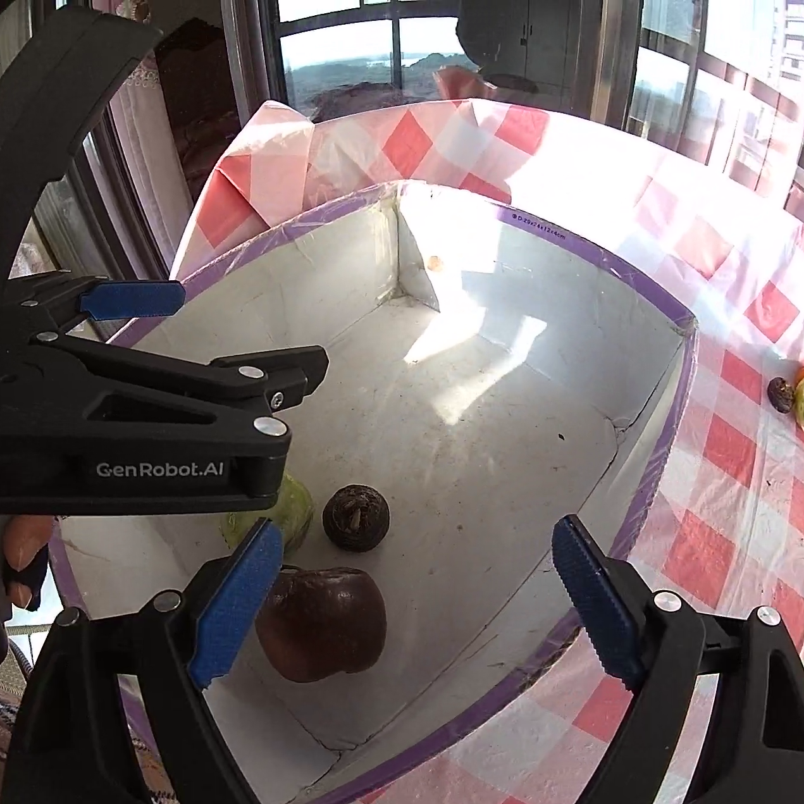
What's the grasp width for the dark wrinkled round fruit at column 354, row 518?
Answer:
About 3.9 centimeters.
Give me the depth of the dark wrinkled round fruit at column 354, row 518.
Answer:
About 21.6 centimeters.
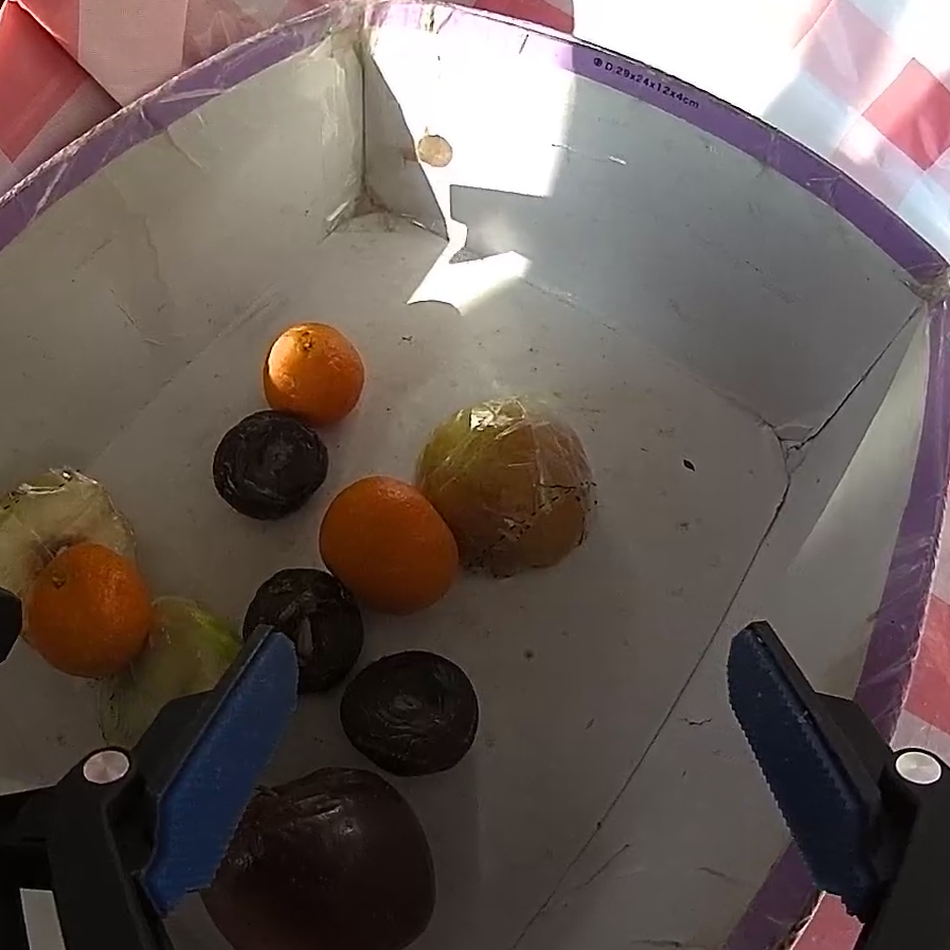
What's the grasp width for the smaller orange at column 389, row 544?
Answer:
About 4.6 centimeters.
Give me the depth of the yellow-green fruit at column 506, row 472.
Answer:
About 21.3 centimeters.
